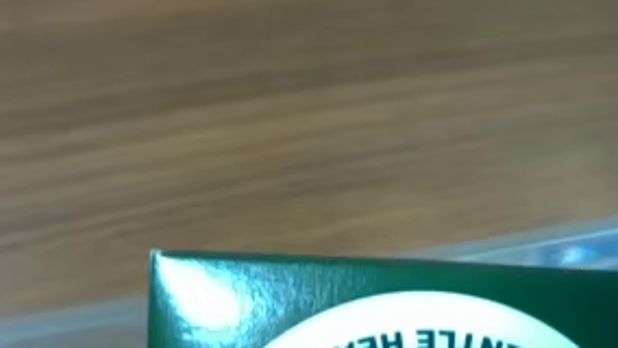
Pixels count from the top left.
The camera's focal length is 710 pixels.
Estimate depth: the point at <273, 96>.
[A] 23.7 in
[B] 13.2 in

B

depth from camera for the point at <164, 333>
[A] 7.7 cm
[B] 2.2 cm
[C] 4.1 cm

A

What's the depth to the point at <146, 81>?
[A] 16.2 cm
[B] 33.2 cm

B

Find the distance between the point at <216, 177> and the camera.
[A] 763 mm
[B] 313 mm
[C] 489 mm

B

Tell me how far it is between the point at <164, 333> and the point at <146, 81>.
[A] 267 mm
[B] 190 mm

A

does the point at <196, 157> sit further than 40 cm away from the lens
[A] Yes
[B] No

B

